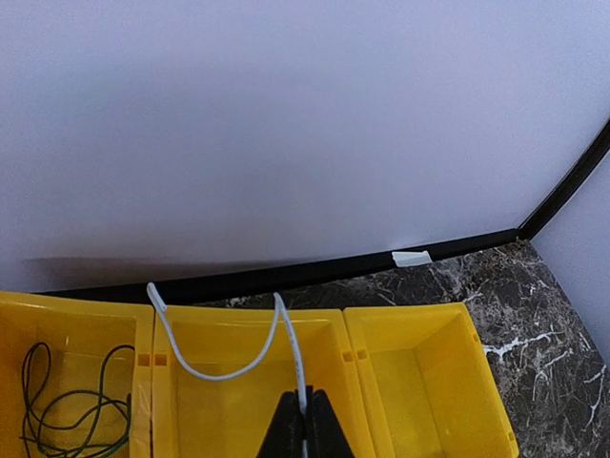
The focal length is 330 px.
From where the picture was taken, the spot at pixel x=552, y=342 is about 14.2 in away.
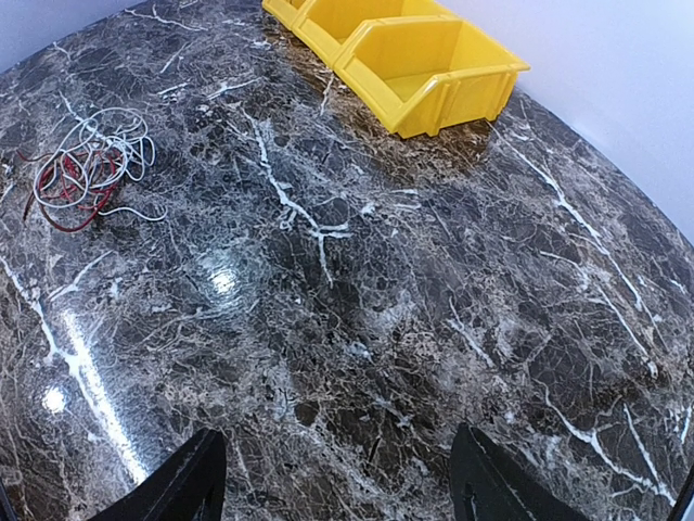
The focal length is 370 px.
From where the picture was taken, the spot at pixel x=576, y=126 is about 16.8 in away.
